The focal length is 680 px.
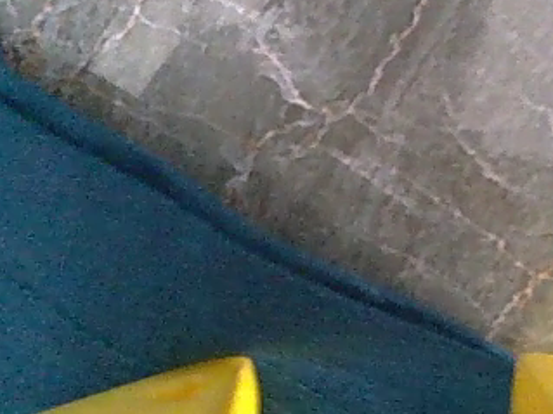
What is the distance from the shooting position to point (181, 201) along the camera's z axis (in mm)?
91

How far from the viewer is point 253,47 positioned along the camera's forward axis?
3.33 inches

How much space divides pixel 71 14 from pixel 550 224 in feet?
0.220

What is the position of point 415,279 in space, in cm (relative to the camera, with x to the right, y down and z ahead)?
(1.9, 1.0, 9.1)

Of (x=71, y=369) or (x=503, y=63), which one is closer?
(x=503, y=63)

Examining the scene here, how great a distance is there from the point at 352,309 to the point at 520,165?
0.097ft

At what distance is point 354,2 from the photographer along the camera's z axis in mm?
81

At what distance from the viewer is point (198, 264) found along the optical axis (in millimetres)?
94

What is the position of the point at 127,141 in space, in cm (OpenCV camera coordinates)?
(-1.9, -0.9, 9.1)

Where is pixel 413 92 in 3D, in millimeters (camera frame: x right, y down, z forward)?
(17, -14, 84)

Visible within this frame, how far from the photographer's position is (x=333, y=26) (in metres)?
0.082

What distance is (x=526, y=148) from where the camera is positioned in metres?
0.084

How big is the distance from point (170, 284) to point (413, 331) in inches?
1.31

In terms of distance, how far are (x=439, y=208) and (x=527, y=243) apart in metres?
0.013

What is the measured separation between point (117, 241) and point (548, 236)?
0.188 feet

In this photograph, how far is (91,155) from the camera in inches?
3.58

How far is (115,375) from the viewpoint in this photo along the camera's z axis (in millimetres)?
101

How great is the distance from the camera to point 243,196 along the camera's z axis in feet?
0.299

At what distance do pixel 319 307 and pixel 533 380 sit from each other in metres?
0.029
